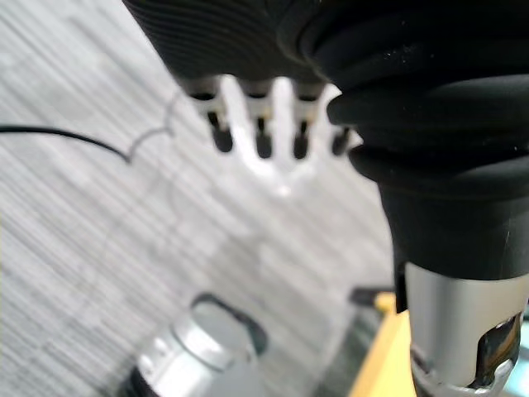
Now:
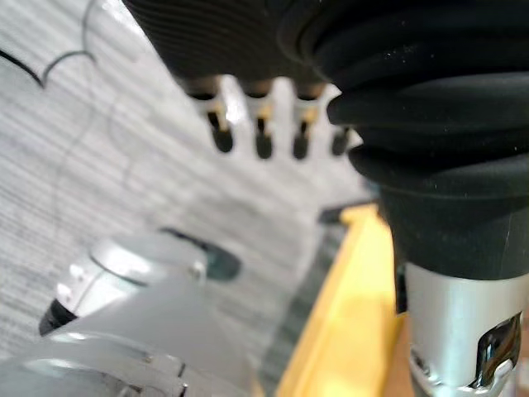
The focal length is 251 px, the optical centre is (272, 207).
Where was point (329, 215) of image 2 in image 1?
[361, 296]
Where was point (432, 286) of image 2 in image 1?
on the gripper
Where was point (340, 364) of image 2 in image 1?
out of view
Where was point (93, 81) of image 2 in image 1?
[168, 156]
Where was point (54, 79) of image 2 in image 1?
[138, 153]
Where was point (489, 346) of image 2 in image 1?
on the gripper
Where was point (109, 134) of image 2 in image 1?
[172, 201]
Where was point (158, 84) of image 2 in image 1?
[218, 161]
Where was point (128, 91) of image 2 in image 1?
[194, 166]
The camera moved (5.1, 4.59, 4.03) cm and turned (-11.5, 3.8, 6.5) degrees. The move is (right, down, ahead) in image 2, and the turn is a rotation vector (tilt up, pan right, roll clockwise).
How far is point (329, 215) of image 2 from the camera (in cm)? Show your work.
Same point in image 1: (361, 296)
Lens distortion: small
With the camera's turn undone = (361, 296) rotated by (11.5, -3.8, -6.5) degrees = (345, 232)
Parallax in y = 232 - 215 = 17 px
Pixels from centre = 232 - 207 = 25 px
Depth = (focal length * move down - pixels from centre * move ahead) / parallax = (251 * 4.59 - 25 * 4.03) / 17 = (1152.09 - 100.75) / 17 = 1051.34 / 17 = 61.8 cm
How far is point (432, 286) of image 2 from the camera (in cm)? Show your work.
Same point in image 1: it moves with the camera, so can't triangulate
Depth by eye ≈ 6.9 cm
